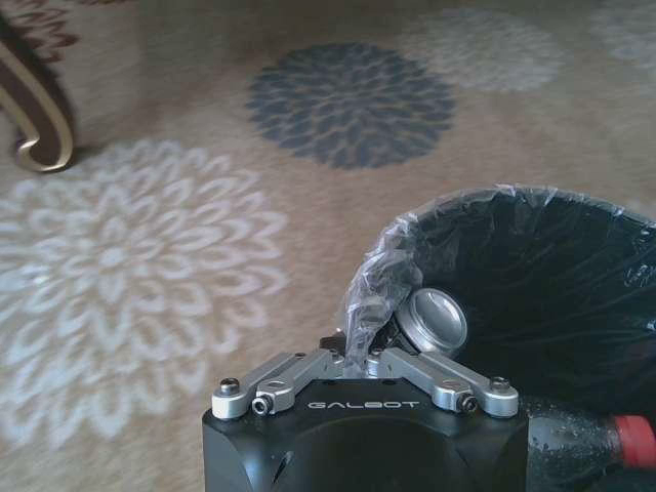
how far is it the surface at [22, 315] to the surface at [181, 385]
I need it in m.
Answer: Looks like 0.220 metres.
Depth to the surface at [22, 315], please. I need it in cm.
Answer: Roughly 47.3 centimetres.
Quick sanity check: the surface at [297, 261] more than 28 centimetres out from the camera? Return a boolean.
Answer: True
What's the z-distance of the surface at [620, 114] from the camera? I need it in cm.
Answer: 72.8 centimetres from the camera.
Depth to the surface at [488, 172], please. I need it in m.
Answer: Close to 0.632 metres.
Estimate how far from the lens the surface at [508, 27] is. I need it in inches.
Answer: The depth is 35.4 inches.
